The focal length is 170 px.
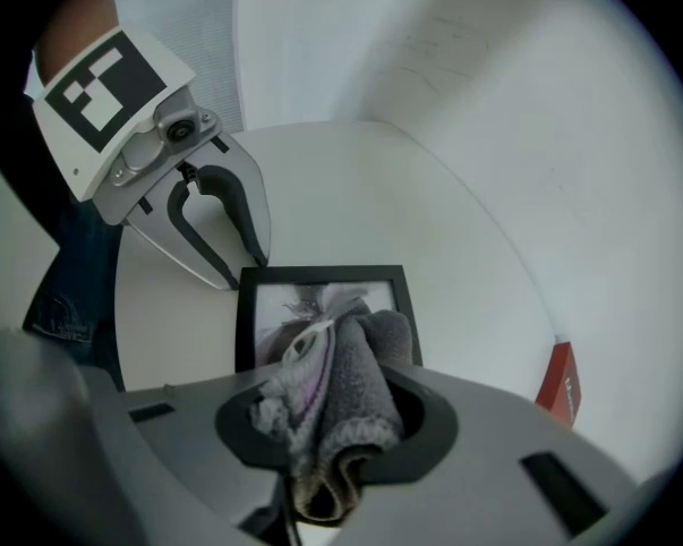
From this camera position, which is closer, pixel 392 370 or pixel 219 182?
pixel 392 370

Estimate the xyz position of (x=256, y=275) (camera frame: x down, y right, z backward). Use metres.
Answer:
(0.003, -0.078, -0.147)

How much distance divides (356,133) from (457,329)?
405 mm

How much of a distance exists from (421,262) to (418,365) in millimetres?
117

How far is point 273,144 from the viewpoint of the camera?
0.25 metres

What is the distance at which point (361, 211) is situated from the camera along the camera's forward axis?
0.692ft

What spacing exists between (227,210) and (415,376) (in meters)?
0.21

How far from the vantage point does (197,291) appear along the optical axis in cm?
13.6

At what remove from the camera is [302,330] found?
0.14m

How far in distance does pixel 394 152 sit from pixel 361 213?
0.681 feet

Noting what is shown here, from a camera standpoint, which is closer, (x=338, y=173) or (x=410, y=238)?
(x=410, y=238)

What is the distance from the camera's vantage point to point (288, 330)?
0.14 meters

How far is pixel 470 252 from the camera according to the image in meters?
0.22

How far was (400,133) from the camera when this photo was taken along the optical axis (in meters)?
0.35

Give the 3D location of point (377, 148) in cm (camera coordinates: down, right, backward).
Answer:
(-24.4, 7.2, -29.1)

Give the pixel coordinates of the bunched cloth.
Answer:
[351, 376]

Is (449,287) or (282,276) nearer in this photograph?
(282,276)

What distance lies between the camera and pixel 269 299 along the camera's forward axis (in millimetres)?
144
